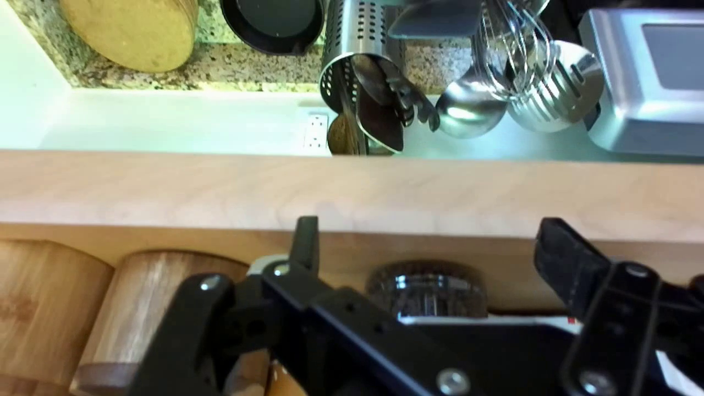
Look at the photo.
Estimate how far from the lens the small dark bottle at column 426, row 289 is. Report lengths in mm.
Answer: The camera is 201 mm from the small dark bottle at column 426, row 289.
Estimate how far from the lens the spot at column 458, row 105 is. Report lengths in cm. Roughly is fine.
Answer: Approximately 47 cm.
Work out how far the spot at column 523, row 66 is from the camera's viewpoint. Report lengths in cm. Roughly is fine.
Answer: Close to 46 cm.
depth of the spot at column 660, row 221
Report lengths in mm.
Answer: That's 175 mm.
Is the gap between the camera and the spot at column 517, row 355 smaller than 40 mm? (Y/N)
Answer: N.
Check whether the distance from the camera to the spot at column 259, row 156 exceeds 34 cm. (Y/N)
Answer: N.
